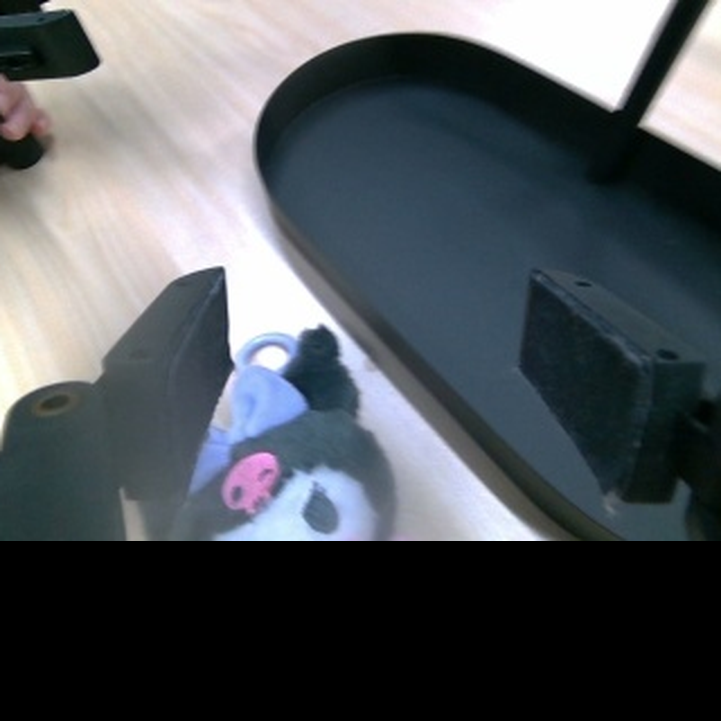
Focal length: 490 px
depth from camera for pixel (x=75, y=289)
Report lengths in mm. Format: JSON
{"estimate_mm": 235}
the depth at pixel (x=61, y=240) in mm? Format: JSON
{"estimate_mm": 252}
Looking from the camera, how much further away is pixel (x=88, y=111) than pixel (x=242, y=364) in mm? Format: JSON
{"estimate_mm": 94}
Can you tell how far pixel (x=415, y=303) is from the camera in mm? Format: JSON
{"estimate_mm": 223}
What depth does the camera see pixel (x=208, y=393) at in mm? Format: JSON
{"estimate_mm": 85}
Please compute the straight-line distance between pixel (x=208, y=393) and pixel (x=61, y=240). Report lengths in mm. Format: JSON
{"estimate_mm": 216}
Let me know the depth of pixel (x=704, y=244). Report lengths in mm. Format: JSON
{"estimate_mm": 231}
